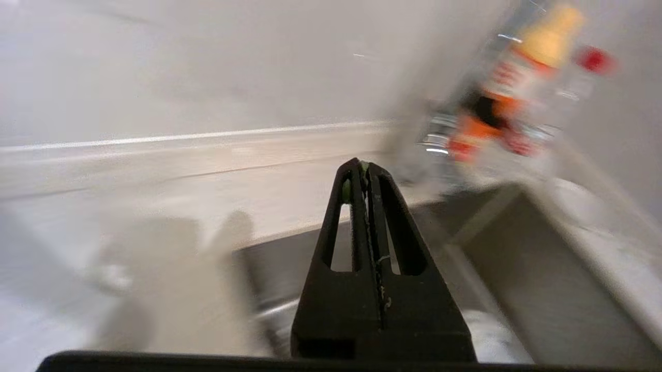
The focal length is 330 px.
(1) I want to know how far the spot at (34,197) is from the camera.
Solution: 29.4cm
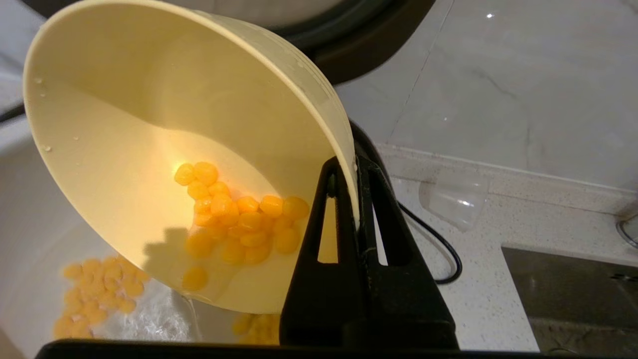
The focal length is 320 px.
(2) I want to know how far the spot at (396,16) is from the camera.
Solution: 22.7cm
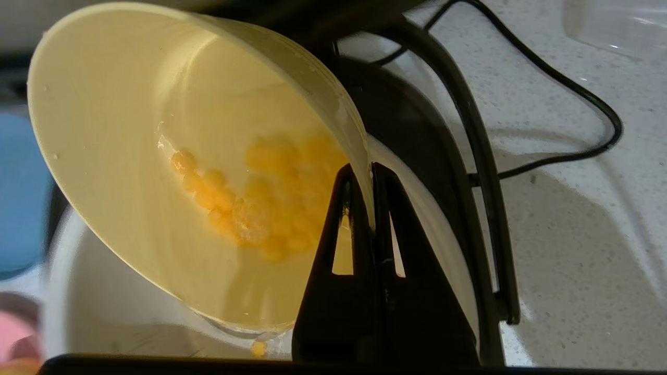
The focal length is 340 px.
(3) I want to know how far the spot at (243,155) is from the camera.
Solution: 16.7cm
